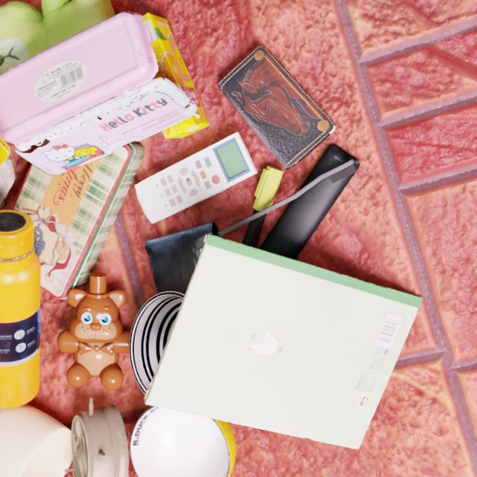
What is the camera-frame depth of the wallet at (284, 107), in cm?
87.3
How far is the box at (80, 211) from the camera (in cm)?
94.5
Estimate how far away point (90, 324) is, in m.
0.893
